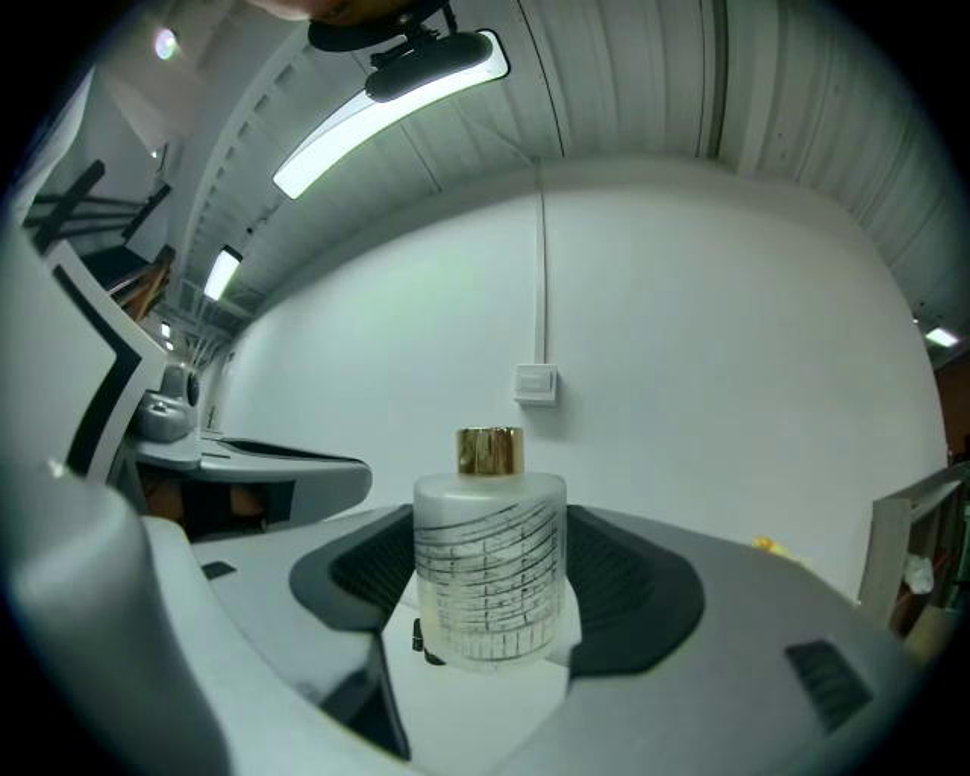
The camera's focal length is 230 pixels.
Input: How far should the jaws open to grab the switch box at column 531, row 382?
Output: 8.8 centimeters.
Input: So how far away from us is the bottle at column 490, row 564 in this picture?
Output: 6.4 centimeters.
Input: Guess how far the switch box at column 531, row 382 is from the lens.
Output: 49.1 centimeters.
